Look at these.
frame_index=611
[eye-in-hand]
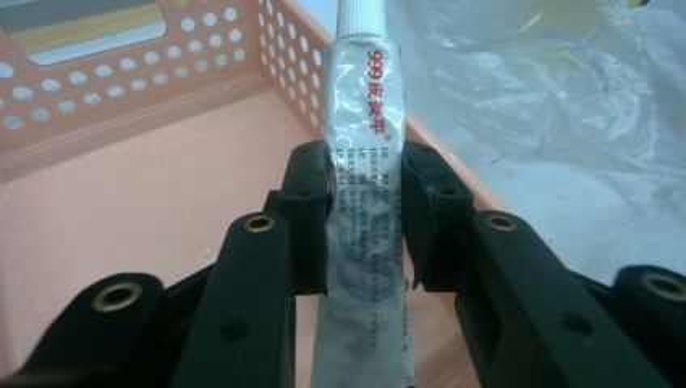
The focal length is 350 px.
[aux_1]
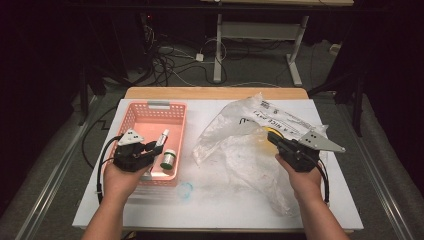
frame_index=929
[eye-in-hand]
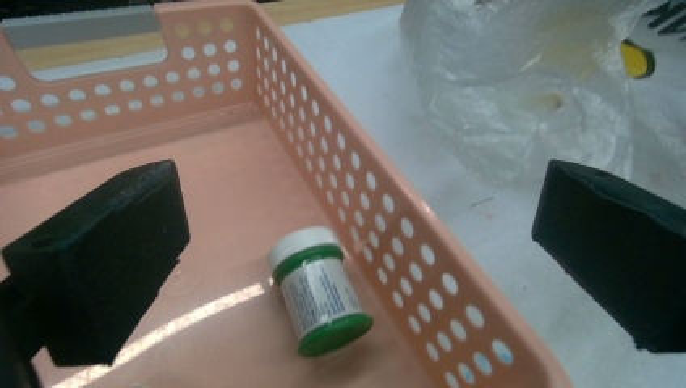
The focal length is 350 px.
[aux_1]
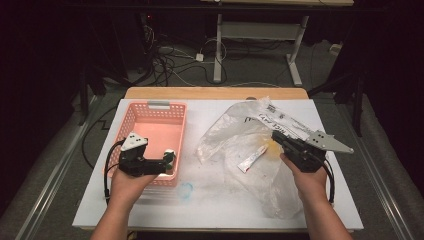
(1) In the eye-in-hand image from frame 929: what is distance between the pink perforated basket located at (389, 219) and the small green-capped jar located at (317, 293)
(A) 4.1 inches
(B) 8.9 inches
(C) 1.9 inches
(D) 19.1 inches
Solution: C
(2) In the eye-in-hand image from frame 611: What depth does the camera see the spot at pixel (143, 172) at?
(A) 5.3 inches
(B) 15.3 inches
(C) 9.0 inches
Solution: C
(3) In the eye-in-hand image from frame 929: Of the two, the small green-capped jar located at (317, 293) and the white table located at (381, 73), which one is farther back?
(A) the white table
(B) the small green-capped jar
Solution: A
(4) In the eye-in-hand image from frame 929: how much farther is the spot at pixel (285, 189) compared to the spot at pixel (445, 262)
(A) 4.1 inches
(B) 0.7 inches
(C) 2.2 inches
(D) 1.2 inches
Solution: A
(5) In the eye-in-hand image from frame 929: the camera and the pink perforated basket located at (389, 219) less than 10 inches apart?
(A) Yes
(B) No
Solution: A
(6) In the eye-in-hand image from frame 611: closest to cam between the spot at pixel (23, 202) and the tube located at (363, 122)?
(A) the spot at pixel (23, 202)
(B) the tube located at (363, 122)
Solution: B
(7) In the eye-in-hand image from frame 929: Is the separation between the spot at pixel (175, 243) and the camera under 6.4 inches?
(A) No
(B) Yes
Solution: B
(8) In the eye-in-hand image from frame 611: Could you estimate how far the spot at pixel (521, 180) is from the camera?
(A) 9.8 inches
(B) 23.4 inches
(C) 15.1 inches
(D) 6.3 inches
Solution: A
